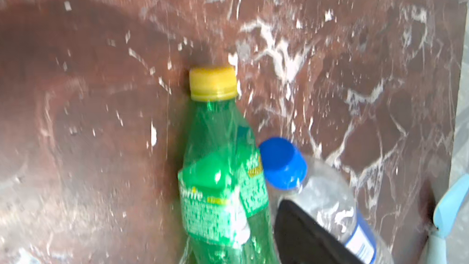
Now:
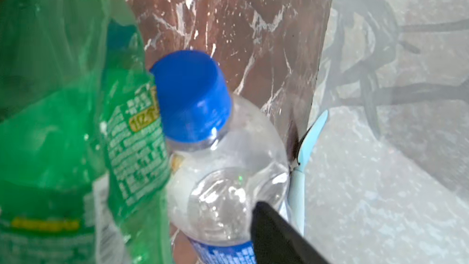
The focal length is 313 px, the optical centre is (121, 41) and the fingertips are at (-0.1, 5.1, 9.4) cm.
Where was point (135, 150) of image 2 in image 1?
[250, 186]
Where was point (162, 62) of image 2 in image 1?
[265, 143]
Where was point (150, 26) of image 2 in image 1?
[263, 114]
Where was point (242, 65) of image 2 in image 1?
[341, 132]
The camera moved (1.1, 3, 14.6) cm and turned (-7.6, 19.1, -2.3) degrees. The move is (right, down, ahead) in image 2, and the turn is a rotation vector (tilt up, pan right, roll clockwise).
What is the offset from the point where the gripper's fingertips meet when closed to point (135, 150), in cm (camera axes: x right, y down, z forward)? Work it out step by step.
Match in image 1: (250, 186)
Lens distortion: small, but non-square pixels can throw off triangulation
Estimated depth ≈ 8.5 cm
Right of the camera = (x - centre x) · depth / focal length = (135 - 121) · 8.5 / 313 = 0.4 cm
Down from the camera = (y - centre y) · depth / focal length = (150 - 41) · 8.5 / 313 = 3.0 cm
From the fingertips = (right, down, depth) - fingertips = (0.4, 3.0, 8.5) - (-0.1, 5.1, 9.4) = (0.5, -2.1, -0.9) cm
Between the fingers? no
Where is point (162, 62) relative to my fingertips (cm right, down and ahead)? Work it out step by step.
Match in image 1: (265, 143)
Lens distortion: small, but non-square pixels can throw off triangulation
Estimated depth ≈ 12.0 cm
Right of the camera = (x - centre x) · depth / focal length = (162 - 121) · 12.0 / 313 = 1.6 cm
Down from the camera = (y - centre y) · depth / focal length = (62 - 41) · 12.0 / 313 = 0.8 cm
From the fingertips = (right, down, depth) - fingertips = (1.6, 0.8, 12.0) - (-0.1, 5.1, 9.4) = (1.7, -4.3, 2.6) cm
Between the fingers? no
